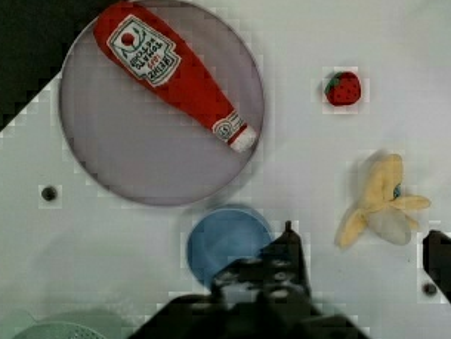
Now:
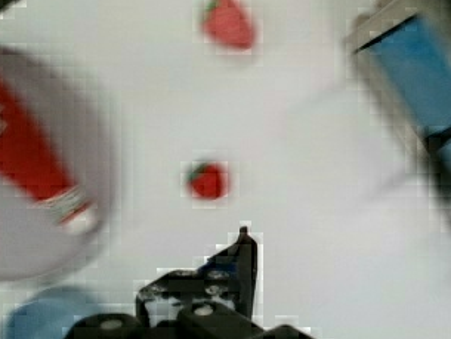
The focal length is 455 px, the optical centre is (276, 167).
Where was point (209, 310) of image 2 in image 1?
on the gripper
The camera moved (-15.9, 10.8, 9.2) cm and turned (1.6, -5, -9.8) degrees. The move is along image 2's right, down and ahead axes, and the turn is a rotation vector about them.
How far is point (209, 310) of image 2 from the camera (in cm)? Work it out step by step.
Same point in image 1: it moves with the camera, so can't triangulate
Depth ≈ 10.2 cm
